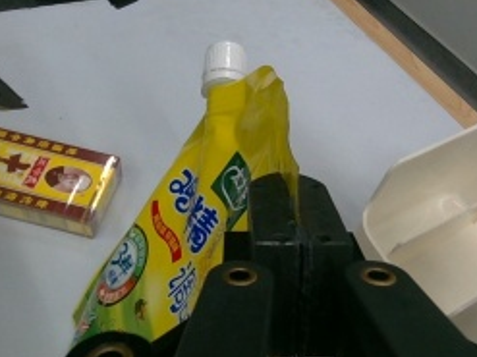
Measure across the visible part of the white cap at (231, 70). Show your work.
Real size ≈ 1.8 cm
Edges: (205, 68), (246, 72)
Size in pixels = sqrt((246 - 205)^2 + (72 - 68)^2) = 41 px
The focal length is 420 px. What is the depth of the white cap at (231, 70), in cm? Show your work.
Depth = focal length * real size / size in pixels = 420 * 1.8 / 41 = 18.4 cm
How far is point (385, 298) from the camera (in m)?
0.07
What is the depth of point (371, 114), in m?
0.41
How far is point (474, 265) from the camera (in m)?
0.33
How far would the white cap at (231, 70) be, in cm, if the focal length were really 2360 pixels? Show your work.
Depth = focal length * real size / size in pixels = 2360 * 1.8 / 41 = 103.6 cm
